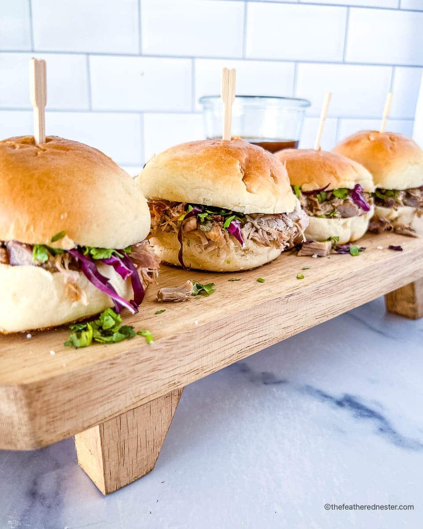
the bamboo skewer seen at [38, 97] breadth (millimetres): 6
object length the shiny bun crust seen at [220, 176] (millimetres): 68
the pulled pork slider seen at [220, 206] breadth (millimetres): 79
the shredded pulled pork seen at [220, 236] overall length (millimetres): 72
